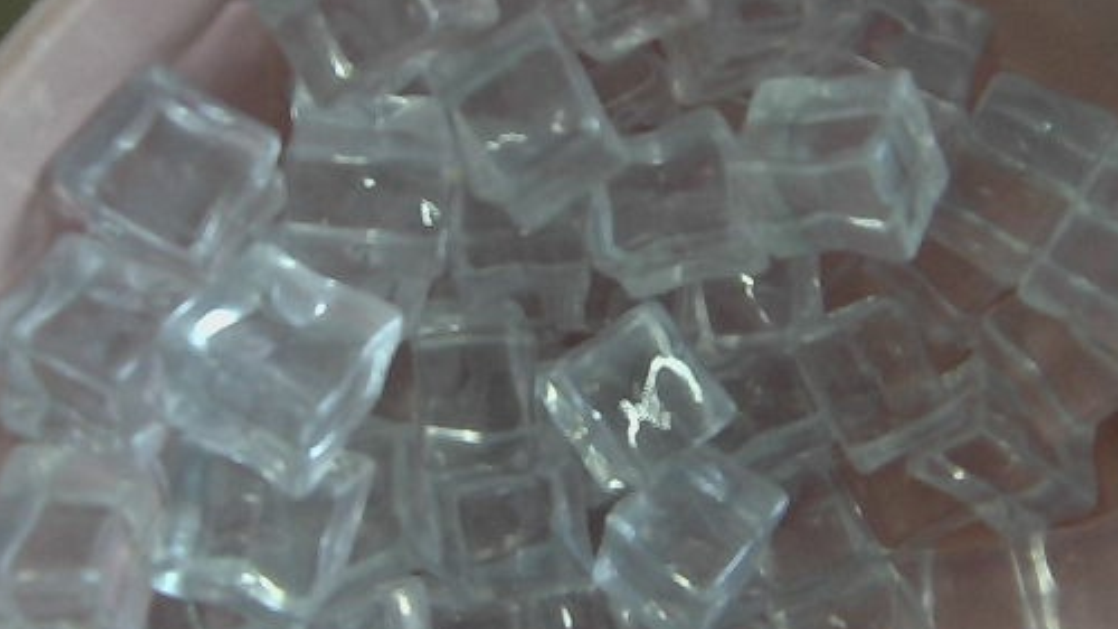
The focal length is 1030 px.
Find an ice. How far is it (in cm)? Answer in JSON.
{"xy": [168, 175], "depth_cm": 13.7}
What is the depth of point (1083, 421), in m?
0.171
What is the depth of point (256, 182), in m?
0.141
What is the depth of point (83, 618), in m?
0.132
